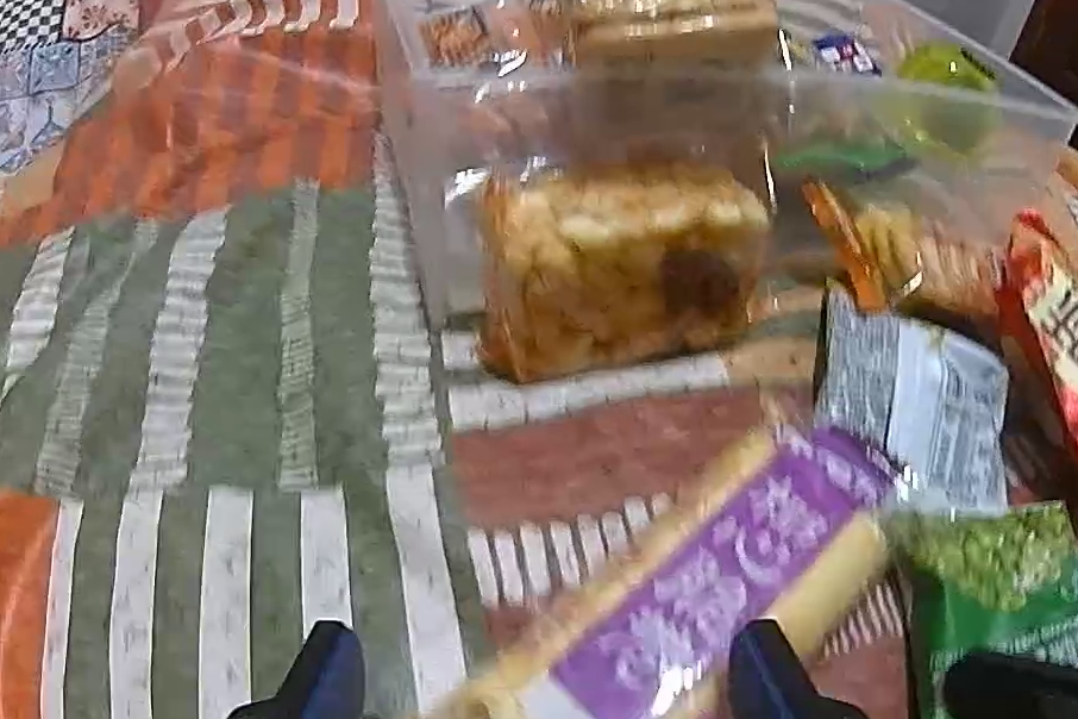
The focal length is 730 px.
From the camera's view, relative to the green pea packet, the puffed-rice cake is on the left.
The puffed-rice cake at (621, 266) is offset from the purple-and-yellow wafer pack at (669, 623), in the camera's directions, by 0.5 centimeters left, 7.8 centimeters up and 4.2 centimeters forward.
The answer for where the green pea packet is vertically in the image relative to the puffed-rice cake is down.
